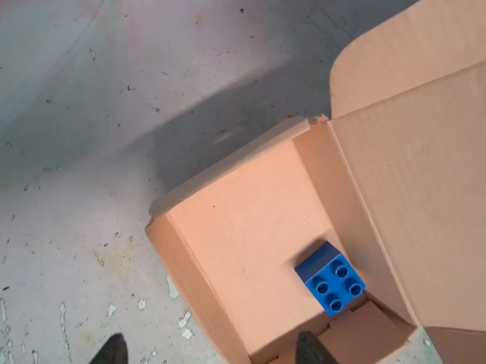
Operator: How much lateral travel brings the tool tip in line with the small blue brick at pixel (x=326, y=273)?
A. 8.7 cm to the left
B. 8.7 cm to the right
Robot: B
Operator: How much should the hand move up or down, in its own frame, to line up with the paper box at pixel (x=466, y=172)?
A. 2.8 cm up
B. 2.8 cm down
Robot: A
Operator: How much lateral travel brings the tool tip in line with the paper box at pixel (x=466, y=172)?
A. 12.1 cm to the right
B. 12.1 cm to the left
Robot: A
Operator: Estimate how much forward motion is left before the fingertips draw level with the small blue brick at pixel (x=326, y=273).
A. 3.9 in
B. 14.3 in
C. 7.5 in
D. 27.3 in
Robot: A
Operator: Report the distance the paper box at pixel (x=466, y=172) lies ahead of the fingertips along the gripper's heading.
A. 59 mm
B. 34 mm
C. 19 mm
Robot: A
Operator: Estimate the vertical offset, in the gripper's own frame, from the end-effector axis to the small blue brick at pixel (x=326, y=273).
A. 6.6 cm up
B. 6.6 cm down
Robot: B
